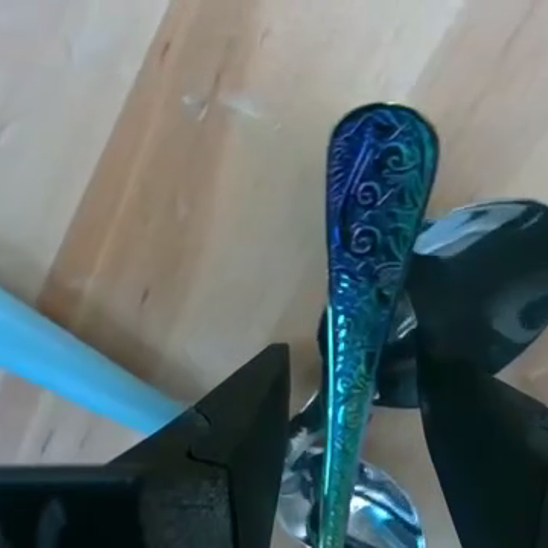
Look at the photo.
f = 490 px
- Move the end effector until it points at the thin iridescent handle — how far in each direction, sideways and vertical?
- 0.2 cm to the right; 4.6 cm up
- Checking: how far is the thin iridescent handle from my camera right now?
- About 8.3 cm
